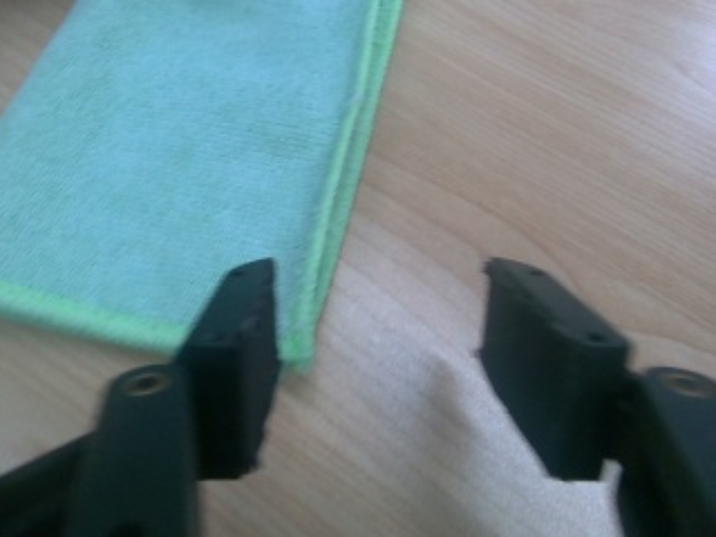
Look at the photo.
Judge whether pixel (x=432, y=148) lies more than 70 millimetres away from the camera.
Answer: Yes
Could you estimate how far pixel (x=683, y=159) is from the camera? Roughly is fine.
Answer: 166 millimetres from the camera.
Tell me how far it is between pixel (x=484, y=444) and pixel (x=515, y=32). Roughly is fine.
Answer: ~156 millimetres
